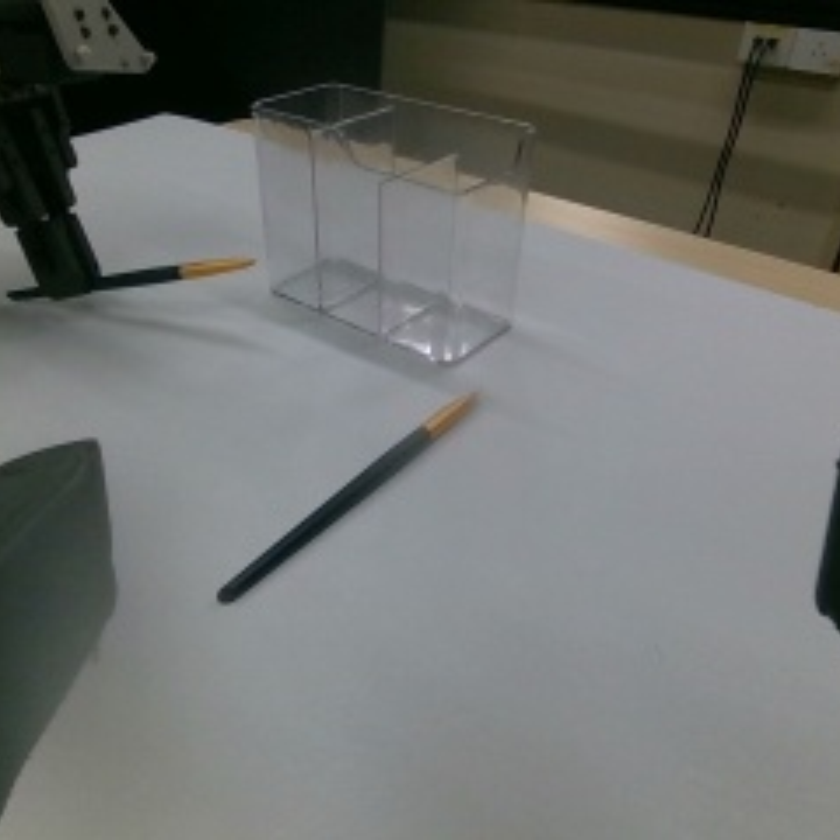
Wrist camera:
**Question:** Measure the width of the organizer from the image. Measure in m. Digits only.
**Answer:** 0.131

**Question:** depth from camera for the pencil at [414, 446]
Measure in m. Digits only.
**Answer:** 0.304

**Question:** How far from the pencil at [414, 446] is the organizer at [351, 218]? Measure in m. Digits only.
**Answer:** 0.117

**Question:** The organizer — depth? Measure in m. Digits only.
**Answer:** 0.350

